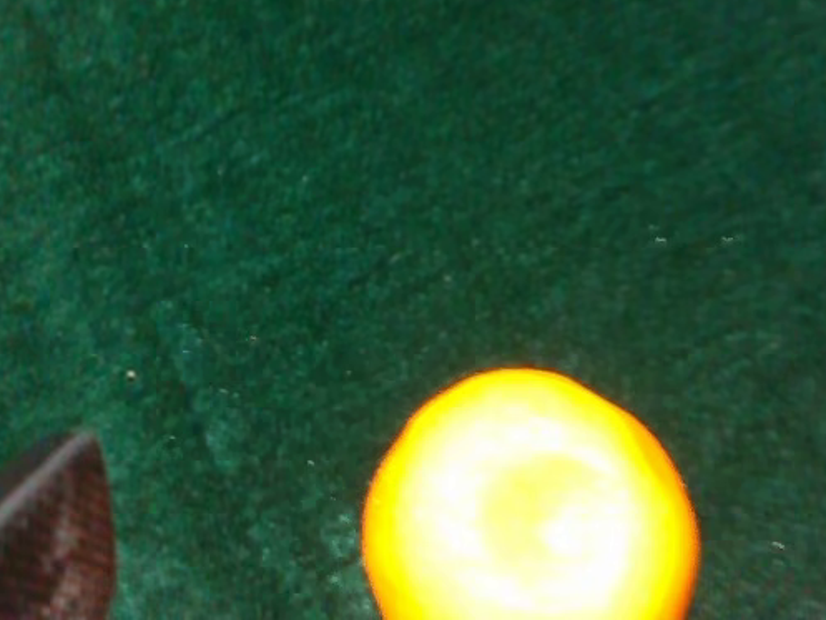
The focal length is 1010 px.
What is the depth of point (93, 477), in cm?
10.4
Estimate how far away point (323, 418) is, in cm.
27.3
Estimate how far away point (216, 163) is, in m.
0.293
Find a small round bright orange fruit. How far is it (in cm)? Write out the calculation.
Pixel: (526, 502)
Edges: (368, 494), (685, 494)
Apparent size = 685 - 368 = 317 px
Physical size ≈ 7.1 cm
Distance = focal length * physical size / apparent size = 1010 * 7.1 / 317 = 22.6 cm
